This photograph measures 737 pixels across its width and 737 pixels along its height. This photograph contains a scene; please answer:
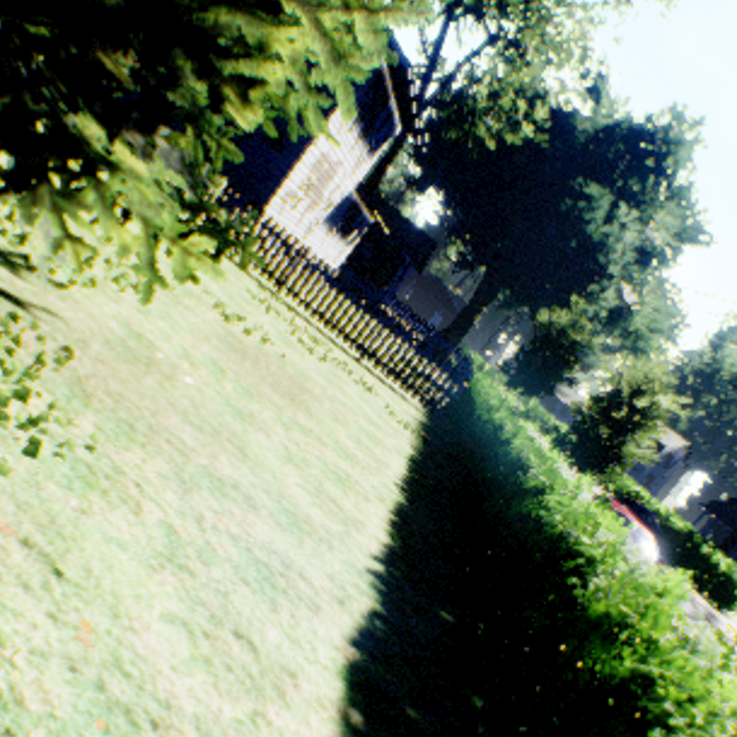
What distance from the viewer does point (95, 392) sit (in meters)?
6.87

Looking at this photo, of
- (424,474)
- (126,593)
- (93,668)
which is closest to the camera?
(93,668)

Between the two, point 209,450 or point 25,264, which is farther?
point 25,264

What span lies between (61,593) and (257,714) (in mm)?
1244

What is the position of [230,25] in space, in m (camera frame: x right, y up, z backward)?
(-1.07, 2.64, -6.64)

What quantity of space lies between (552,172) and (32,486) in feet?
200

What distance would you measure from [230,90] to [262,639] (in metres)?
4.34

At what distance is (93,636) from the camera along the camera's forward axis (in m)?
3.84

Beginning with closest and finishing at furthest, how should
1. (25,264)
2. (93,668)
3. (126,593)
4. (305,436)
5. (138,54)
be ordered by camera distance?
(93,668)
(126,593)
(138,54)
(25,264)
(305,436)

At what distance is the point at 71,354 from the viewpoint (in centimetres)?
721

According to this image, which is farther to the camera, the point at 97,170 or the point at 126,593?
the point at 97,170

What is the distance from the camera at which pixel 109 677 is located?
12.0ft

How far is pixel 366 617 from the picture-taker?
6391 mm

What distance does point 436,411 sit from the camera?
84.8 feet

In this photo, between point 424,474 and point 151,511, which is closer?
point 151,511

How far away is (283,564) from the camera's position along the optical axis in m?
6.25

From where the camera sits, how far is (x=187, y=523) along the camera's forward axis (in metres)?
5.75

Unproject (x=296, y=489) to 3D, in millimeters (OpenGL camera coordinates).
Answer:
(-772, -1336, -8238)

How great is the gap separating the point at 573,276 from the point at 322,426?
173 feet

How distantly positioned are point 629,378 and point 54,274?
15.9 m

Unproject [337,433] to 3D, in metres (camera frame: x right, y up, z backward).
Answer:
(-0.48, -1.09, -12.14)

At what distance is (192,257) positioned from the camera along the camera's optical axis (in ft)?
23.4

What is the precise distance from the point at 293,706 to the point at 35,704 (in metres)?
1.69
